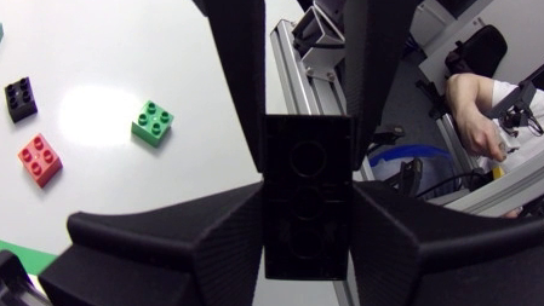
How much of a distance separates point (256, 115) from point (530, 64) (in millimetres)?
3445

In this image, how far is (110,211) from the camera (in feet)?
0.673

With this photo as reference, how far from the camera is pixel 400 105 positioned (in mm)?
2074

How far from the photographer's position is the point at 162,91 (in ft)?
0.926

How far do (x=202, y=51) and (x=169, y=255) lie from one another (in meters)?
0.337

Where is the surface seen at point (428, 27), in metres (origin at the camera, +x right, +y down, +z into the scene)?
(1.900, -1.503, 2.706)

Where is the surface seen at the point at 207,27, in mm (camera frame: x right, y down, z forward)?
(-97, -177, 360)

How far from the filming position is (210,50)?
344 mm

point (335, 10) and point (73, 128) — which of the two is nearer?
point (73, 128)

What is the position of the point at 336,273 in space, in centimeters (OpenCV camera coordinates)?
(2.4, 4.8, 9.9)

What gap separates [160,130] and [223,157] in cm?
7.4

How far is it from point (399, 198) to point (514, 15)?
334.2cm

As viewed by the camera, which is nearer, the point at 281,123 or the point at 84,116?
the point at 281,123

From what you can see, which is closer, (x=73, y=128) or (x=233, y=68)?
(x=233, y=68)

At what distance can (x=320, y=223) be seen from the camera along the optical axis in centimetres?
9.9

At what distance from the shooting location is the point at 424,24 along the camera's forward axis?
105.35 inches

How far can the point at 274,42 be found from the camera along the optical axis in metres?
0.406

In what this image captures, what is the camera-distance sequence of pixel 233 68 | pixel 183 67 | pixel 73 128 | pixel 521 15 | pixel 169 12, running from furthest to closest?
pixel 521 15 → pixel 169 12 → pixel 183 67 → pixel 73 128 → pixel 233 68

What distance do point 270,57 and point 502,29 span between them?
10.228 ft

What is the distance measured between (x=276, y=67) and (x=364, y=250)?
14.00 inches

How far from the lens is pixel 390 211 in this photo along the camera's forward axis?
0.060 meters

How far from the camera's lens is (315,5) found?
1.095ft

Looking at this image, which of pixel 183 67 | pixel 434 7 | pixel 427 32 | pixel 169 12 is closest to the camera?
pixel 183 67
